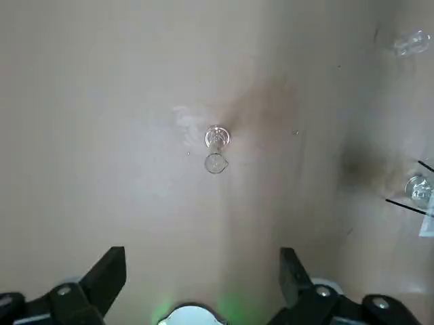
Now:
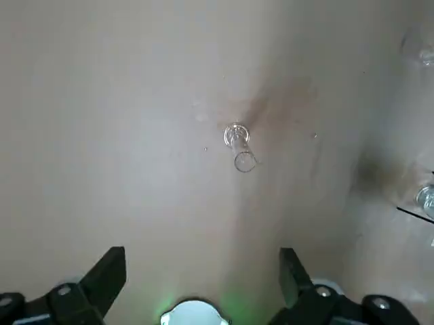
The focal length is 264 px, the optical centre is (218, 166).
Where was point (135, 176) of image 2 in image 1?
[122, 184]
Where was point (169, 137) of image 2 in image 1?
[152, 144]
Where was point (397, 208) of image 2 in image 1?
[386, 200]
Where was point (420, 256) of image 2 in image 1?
[414, 247]
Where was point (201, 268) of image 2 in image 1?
[195, 272]
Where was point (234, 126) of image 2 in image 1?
[216, 129]
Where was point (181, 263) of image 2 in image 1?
[174, 267]
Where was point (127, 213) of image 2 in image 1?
[118, 221]
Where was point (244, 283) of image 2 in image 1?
[238, 284]
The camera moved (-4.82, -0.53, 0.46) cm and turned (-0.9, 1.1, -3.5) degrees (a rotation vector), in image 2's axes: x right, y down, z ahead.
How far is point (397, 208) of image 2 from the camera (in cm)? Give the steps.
Match in image 1: (386, 200)
Lens distortion: small
Without the rotation = (386, 200) rotated by (0.9, -1.1, 3.5) degrees = (376, 205)
Disparity in x = 376 - 397 = -21 px
Pixels from centre = 376 - 218 = 158 px
Depth = (focal length × move right - pixels from centre × move ahead) / disparity = (264 × (-4.82) - 158 × 0.46) / (-21) = (-1272.48 - 72.68) / (-21) = -1345.16 / (-21) = 64.1 cm
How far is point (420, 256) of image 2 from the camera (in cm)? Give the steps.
Match in image 1: (414, 247)
Lens distortion: small
Without the rotation = (414, 247) rotated by (0.9, -1.1, 3.5) degrees = (400, 253)
Disparity in x = 400 - 420 = -20 px
Pixels from centre = 400 - 218 = 182 px
Depth = (focal length × move right - pixels from centre × move ahead) / disparity = (264 × (-4.82) - 182 × 0.46) / (-20) = (-1272.48 - 83.72) / (-20) = -1356.2 / (-20) = 67.8 cm
